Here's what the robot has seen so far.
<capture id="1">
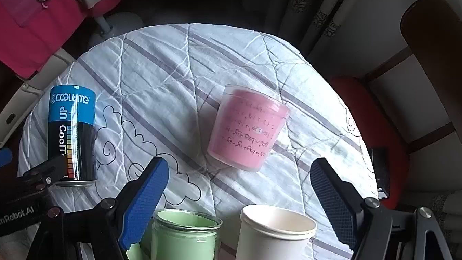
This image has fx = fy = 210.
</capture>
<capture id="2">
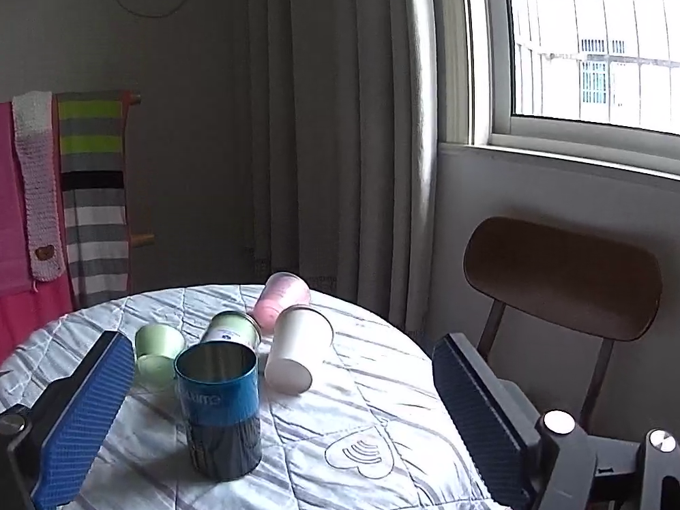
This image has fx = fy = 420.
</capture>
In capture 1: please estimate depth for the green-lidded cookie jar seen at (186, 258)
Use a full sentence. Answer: The depth of the green-lidded cookie jar seen at (186, 258) is 13.9 centimeters.
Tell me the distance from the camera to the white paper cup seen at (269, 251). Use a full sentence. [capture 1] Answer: The camera's distance to the white paper cup seen at (269, 251) comes out to 14.2 centimeters.
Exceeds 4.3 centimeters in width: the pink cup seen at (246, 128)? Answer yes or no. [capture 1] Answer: Yes.
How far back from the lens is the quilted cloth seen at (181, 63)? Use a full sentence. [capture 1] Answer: The range from the camera to the quilted cloth seen at (181, 63) is 25.0 centimeters.
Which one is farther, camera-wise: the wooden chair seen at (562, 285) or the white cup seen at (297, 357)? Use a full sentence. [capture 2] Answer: Out of the wooden chair seen at (562, 285) and the white cup seen at (297, 357), the one further from the camera is the wooden chair.
